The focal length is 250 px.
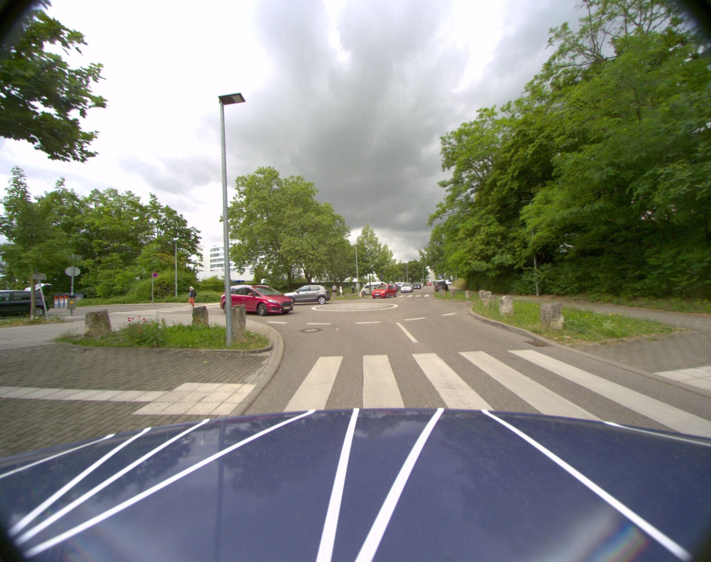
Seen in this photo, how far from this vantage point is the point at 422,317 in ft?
36.3

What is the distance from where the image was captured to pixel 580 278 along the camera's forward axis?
12.4 m

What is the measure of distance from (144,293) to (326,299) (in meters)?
21.4

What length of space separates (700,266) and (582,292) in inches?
234

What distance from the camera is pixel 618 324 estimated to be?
6.42 m

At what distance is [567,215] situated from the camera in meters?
9.42

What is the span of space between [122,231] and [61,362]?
40288 millimetres

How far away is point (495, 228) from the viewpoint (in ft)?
57.2

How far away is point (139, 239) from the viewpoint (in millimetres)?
36897

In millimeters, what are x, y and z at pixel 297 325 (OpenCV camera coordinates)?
(-2519, 1741, 10582)

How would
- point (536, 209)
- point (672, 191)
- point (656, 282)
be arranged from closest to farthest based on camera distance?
1. point (672, 191)
2. point (656, 282)
3. point (536, 209)

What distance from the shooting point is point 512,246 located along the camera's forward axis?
1667 cm

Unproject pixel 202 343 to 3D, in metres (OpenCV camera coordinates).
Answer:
(-3.92, 1.53, 6.35)

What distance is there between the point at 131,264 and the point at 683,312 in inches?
1875

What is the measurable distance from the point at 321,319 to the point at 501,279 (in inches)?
597

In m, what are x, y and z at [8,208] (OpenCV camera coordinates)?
(-13.73, -2.97, 9.85)

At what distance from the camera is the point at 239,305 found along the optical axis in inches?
542

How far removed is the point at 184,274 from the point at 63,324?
56.8ft

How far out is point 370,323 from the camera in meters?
10.0

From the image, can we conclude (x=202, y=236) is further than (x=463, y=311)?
Yes

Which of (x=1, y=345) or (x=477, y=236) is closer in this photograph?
(x=1, y=345)

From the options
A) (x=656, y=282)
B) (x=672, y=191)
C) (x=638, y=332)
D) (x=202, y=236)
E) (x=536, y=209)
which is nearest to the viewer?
(x=638, y=332)

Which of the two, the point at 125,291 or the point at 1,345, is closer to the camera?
the point at 1,345
